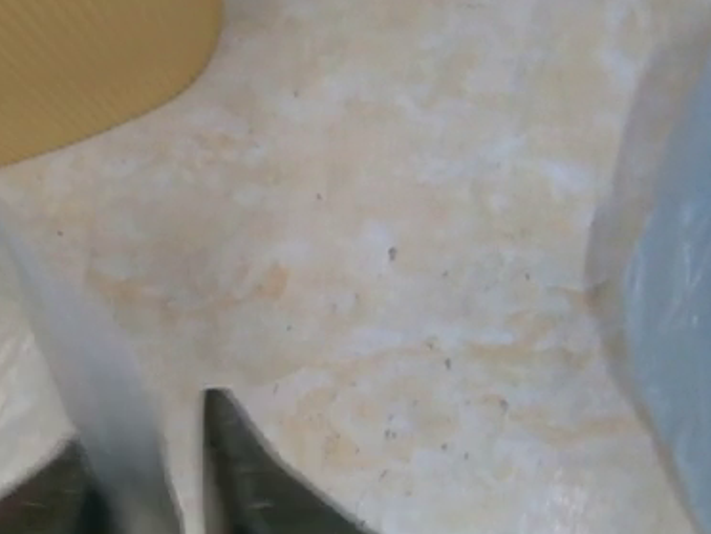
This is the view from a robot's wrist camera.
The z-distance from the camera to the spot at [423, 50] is 42.1 cm.
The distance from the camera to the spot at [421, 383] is 38.8 cm.
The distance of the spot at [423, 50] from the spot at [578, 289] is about 13.6 cm.
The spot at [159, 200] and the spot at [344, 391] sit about 13.2 cm from each other.
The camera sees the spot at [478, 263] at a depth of 39.9 cm.
